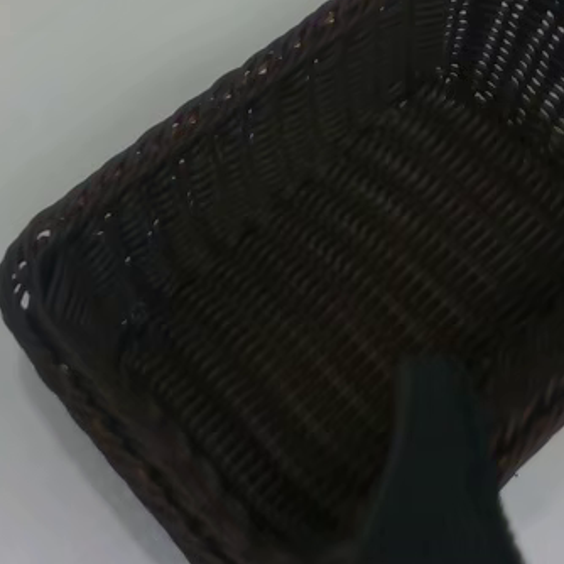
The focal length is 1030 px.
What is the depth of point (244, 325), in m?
0.501
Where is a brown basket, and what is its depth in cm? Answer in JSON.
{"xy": [477, 168], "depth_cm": 54.4}
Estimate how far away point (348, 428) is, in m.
0.477
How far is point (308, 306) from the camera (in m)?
0.506
